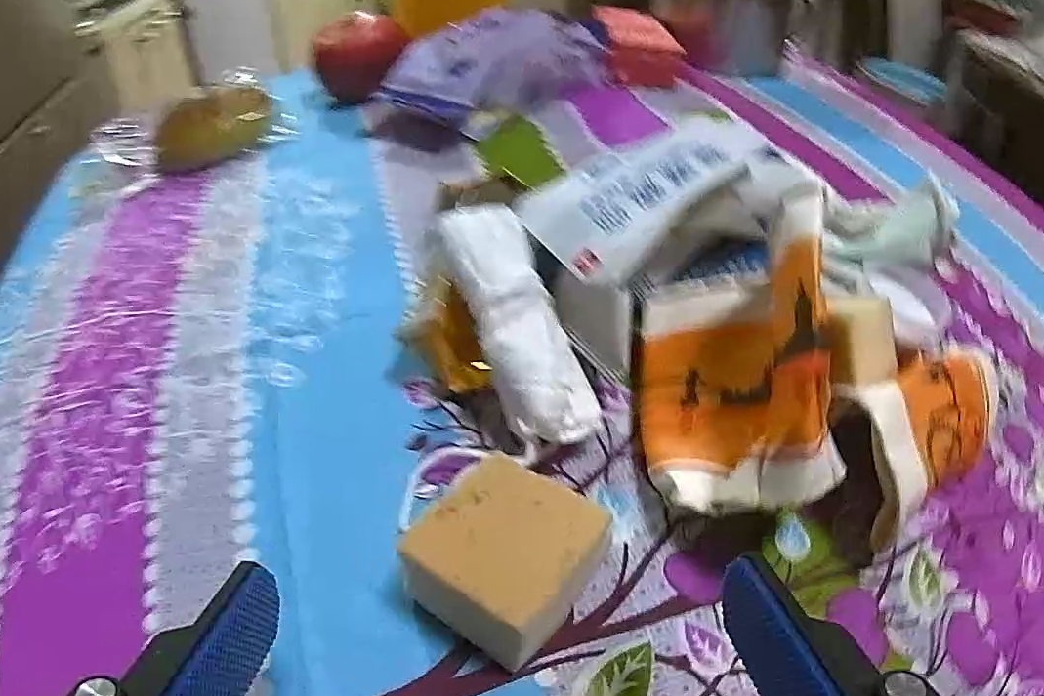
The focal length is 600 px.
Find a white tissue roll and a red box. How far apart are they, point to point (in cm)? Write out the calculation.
White tissue roll: at (517, 322), depth: about 18.4 cm
Red box: at (639, 44), depth: about 38.9 cm
Offset in the image plane: about 27.3 cm
Depth offset = 38.9 - 18.4 = 20.5 cm
Distance = sqrt(offset in the image plane^2 + depth offset^2) = sqrt(27.3^2 + 20.5^2) = 34.1 cm
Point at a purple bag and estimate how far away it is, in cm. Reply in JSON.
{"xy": [487, 63], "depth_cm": 33.0}
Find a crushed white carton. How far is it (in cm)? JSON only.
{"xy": [644, 205], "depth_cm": 18.8}
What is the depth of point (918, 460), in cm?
14.7
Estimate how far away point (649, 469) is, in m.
0.176
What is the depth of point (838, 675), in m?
0.073
